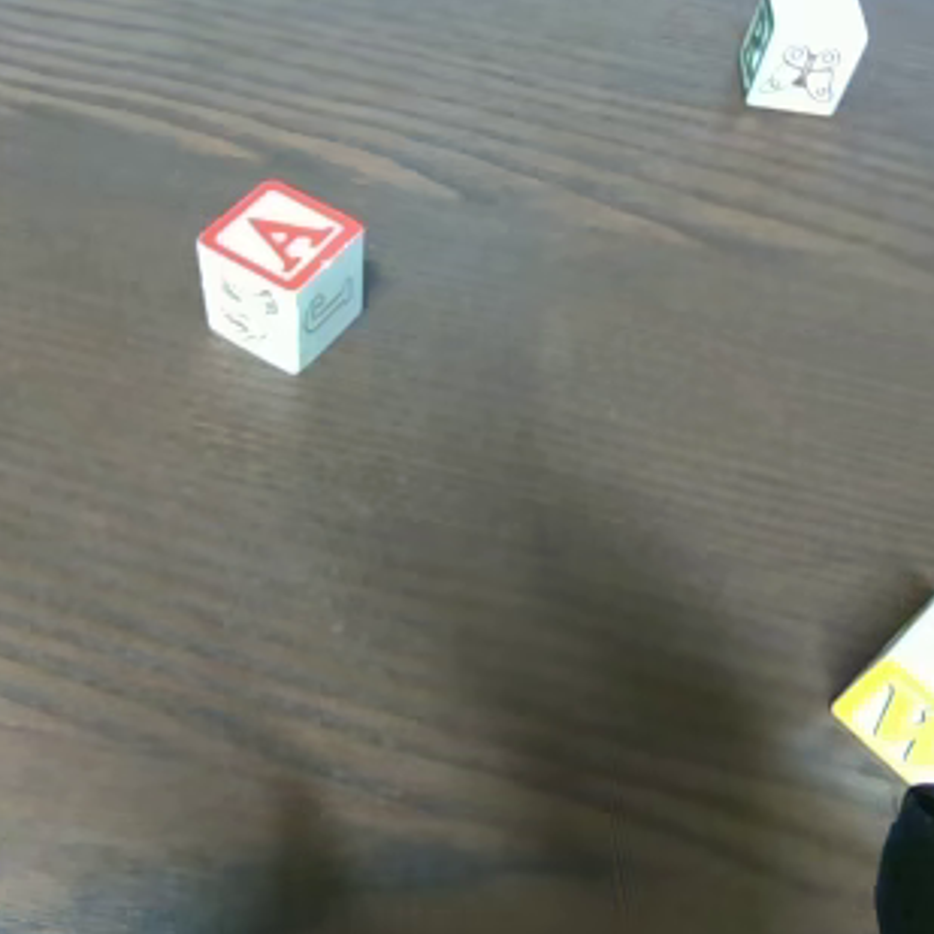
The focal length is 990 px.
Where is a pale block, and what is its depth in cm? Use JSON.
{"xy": [802, 46], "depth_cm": 31.0}
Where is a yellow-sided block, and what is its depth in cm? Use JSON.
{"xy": [917, 732], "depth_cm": 19.2}
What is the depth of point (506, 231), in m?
0.287
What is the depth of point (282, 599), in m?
0.215
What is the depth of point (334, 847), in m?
0.187
